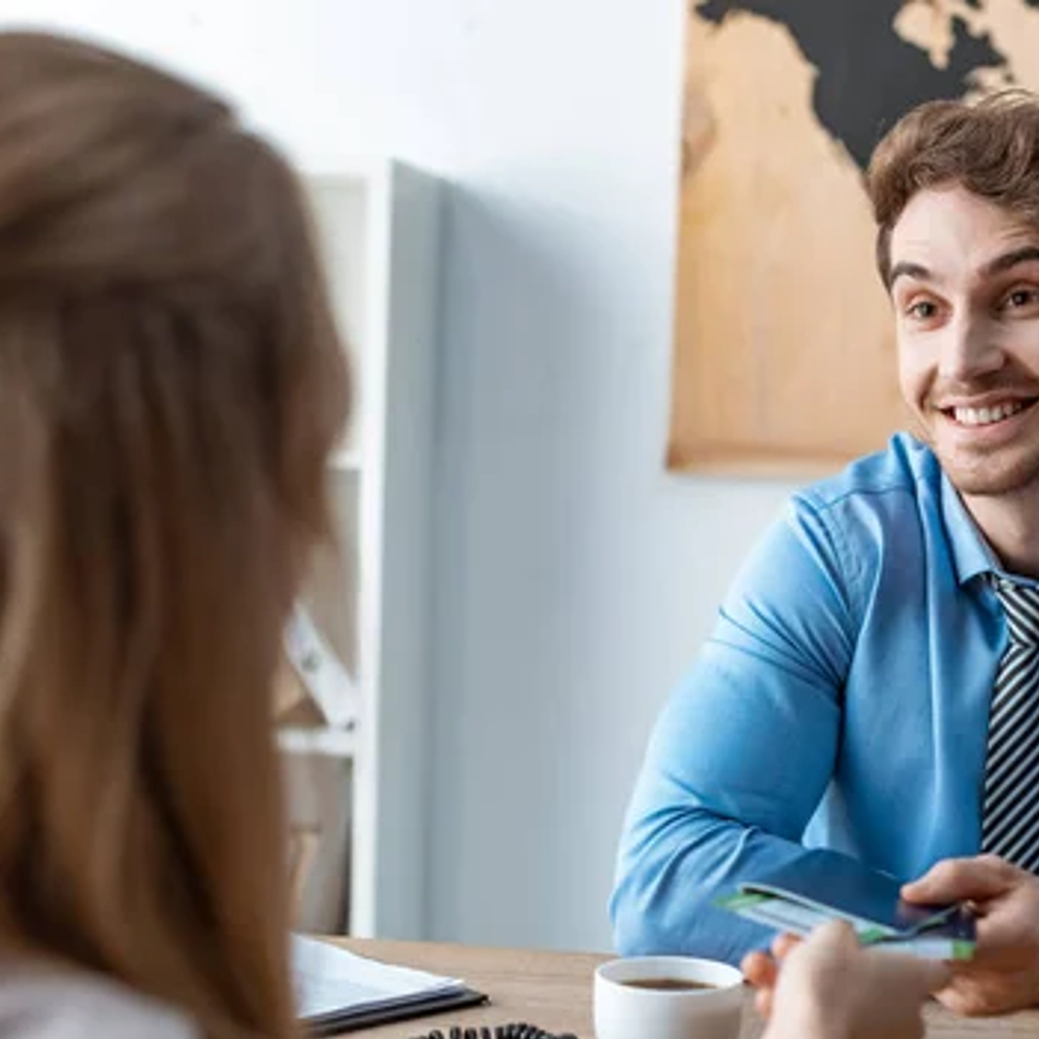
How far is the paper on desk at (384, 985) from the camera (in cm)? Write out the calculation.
Opposite edges: (292, 938), (468, 989)
Physical size ≈ 14.1 cm
Size in pixels = sqrt((468 - 292)^2 + (989 - 938)^2) = 183 px
Focal length ≈ 2020 px
Distance = focal length * physical size / size in pixels = 2020 * 14.1 / 183 = 155.6 cm
